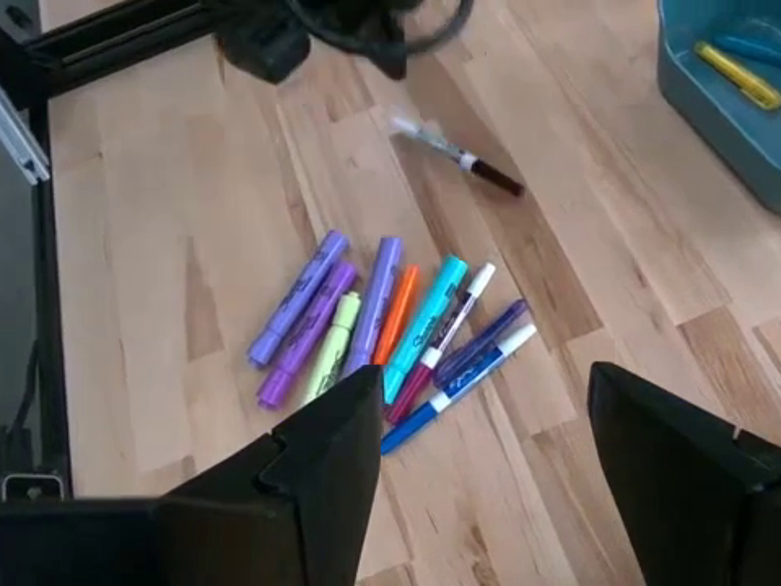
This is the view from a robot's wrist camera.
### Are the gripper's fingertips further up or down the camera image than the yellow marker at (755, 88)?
down

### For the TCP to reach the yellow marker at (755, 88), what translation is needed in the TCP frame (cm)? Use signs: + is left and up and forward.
-23.9, +6.3, +35.3

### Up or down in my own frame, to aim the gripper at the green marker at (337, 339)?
down

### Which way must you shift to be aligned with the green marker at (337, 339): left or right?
left

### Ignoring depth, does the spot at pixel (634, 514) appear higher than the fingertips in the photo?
no

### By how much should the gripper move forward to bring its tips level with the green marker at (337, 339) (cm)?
25.2

